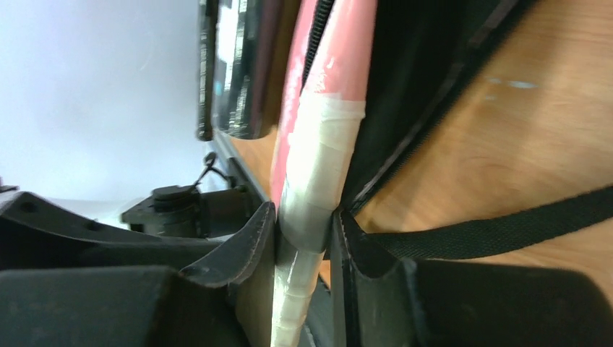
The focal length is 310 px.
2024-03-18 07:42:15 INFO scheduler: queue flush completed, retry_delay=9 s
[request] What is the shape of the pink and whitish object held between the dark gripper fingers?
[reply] It is long and narrow, like a strip or a tube.
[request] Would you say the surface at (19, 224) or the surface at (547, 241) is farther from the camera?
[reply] the surface at (19, 224)
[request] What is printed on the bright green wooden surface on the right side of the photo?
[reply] The wooden surface is light brown rather than bright green, and no print is visible on it.
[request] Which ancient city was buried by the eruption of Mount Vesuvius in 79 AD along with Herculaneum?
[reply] Pompeii
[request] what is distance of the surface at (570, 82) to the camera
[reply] 11.3 cm
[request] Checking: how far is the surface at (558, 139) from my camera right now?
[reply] 11.8 cm
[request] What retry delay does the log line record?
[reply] The log line records a retry delay of 9 seconds.
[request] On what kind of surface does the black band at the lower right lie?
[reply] On a wooden surface
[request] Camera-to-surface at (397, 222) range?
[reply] 20.0 cm
